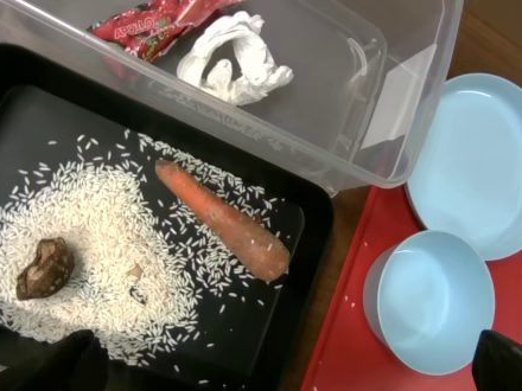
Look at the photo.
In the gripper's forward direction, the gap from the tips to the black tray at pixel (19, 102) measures 216 millimeters.
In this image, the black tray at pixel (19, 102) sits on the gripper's left.
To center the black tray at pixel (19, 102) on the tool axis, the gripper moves 198 millimeters to the left and 23 millimeters up.
